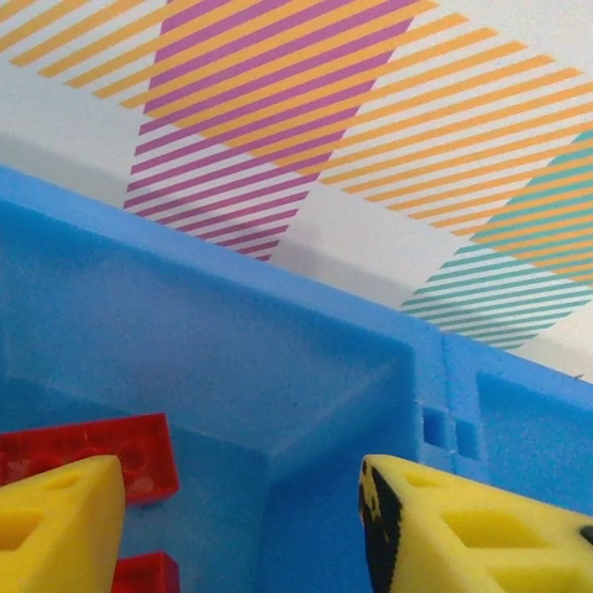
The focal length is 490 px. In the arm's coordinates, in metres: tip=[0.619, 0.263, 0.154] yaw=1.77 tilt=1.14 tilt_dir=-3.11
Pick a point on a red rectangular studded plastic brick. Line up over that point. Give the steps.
Red rectangular studded plastic brick: at (138, 439)
Going straight down, the gripper lands at: (144, 566)
Gap right in the picture ≈ -0.008 m
Gap up in the picture ≈ 0.046 m
Picture right, in the arm's axes = (cos(yaw), sin(yaw)) = (cos(1.77), sin(1.77)) = (-0.198, 0.980)
Picture up, in the arm's axes = (-sin(yaw), cos(yaw)) = (-0.980, -0.198)
Move = gap right · picture right + gap up · picture up = -0.008 · (-0.198, 0.980) + 0.046 · (-0.980, -0.198) = (-0.043, -0.017) m
New position = tip + move = (0.619, 0.263) + (-0.043, -0.017) = (0.576, 0.246) m
Length of the move = √((-0.043)² + (-0.017)²) = 0.046 m
Lined up before the move (within 0.02 m)? 0.046 ≥ 0.02, so no
